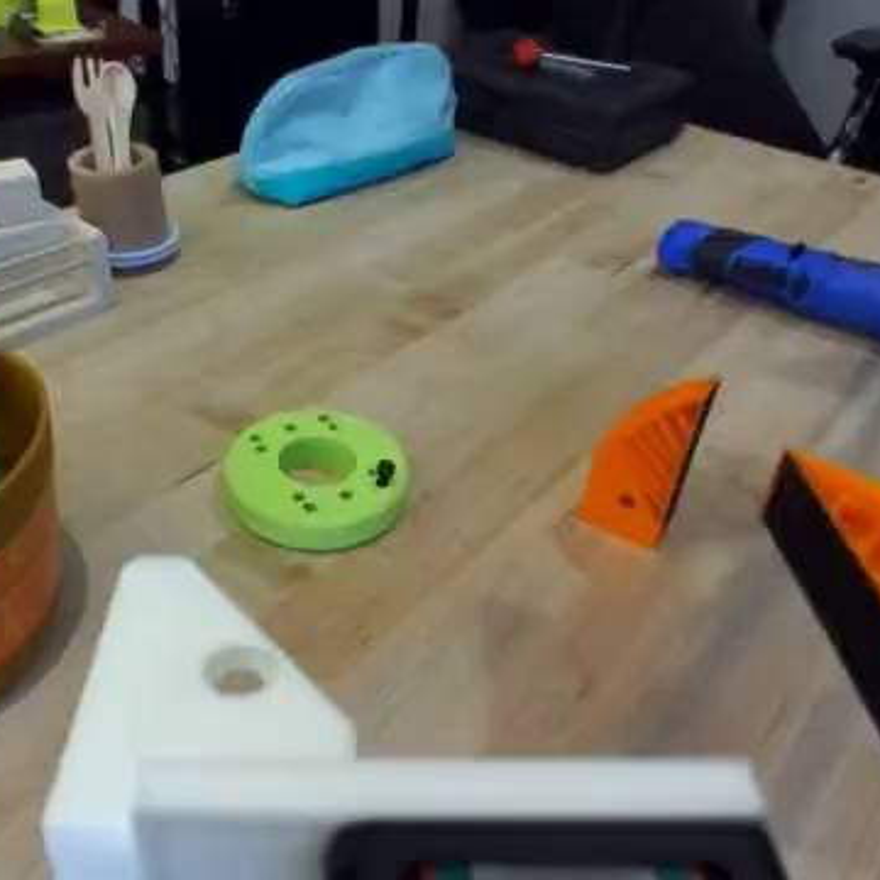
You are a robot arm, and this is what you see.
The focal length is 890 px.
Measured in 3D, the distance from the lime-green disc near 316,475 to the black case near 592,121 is 49.9 centimeters.
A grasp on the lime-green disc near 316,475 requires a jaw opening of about 8.6 centimeters.
